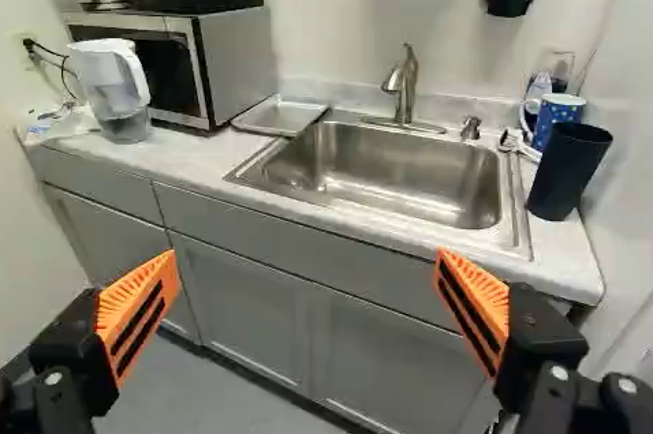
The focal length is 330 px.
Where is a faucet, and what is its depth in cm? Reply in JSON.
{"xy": [471, 122], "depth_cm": 88.4}
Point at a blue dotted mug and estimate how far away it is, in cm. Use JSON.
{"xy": [556, 107], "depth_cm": 72.8}
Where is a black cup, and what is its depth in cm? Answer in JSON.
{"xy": [574, 149], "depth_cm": 51.4}
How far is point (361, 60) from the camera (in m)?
1.027
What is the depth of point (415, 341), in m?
0.707
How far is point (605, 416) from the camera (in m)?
0.099
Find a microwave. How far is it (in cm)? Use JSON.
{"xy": [206, 63], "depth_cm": 80.5}
